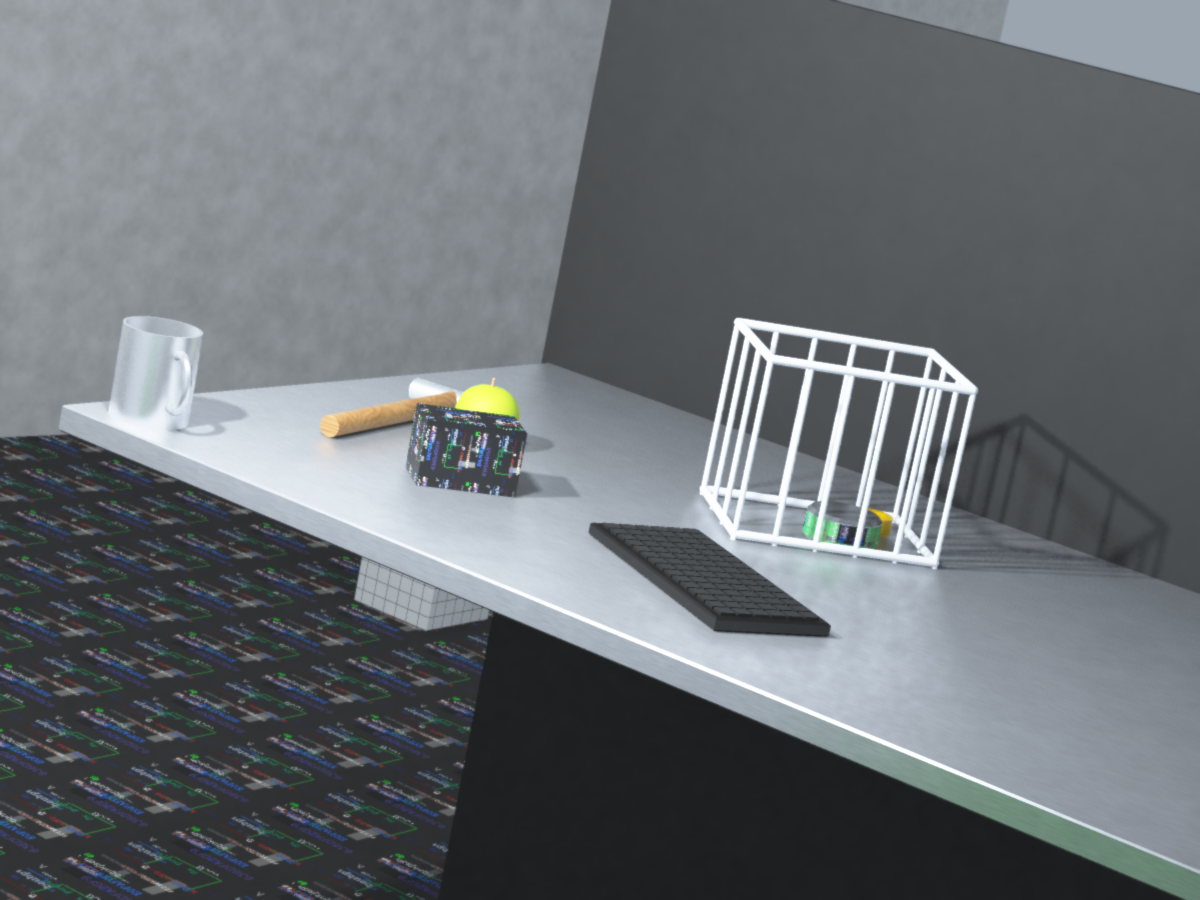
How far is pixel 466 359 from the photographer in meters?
7.246

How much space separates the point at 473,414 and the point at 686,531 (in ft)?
0.897

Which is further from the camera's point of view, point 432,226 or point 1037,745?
point 432,226

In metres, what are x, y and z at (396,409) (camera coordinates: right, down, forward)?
(-0.233, -0.046, 3.581)

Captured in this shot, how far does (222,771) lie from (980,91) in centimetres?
173.9

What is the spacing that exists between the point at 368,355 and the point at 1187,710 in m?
4.108

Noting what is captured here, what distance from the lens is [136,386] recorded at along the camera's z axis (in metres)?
3.362

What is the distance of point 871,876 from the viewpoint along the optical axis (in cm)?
385.0

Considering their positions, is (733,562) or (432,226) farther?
(432,226)

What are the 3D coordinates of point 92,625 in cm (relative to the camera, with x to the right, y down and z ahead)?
(-86.1, 29.8, 530.3)

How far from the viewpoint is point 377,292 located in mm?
6978

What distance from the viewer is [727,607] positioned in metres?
3.072

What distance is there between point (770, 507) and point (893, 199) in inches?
17.52

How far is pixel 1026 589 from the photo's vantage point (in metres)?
3.426

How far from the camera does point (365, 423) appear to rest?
3.522 m

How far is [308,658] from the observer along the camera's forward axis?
5.354 meters

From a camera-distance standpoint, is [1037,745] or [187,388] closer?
[1037,745]
